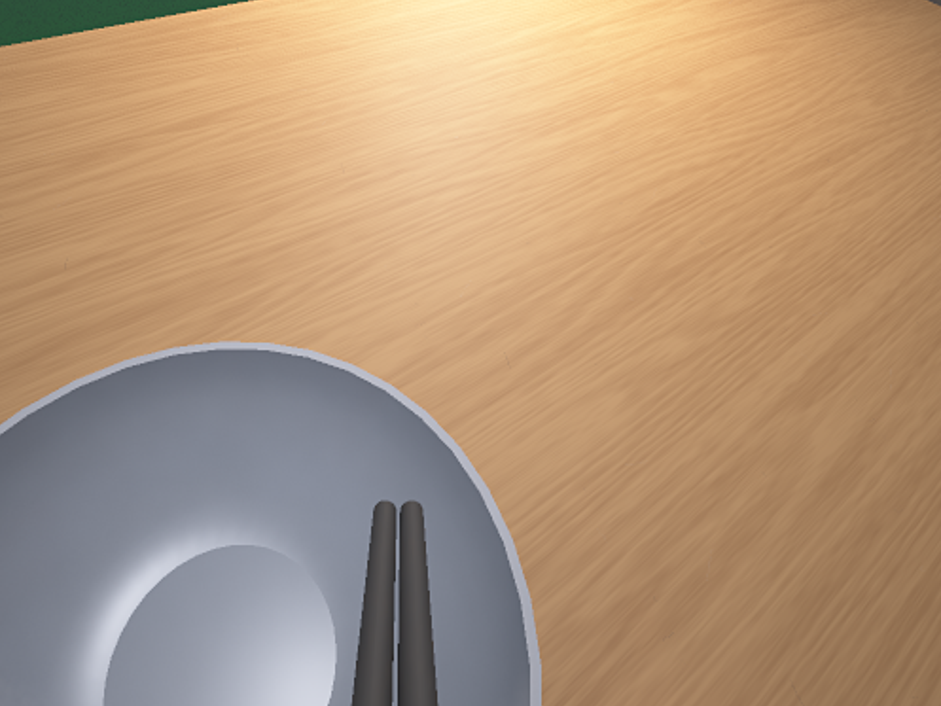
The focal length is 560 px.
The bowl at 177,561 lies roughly 0.11 m from the fingertips.
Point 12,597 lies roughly 0.14 m from the fingertips.
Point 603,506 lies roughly 0.14 m from the fingertips.
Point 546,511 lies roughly 0.12 m from the fingertips.
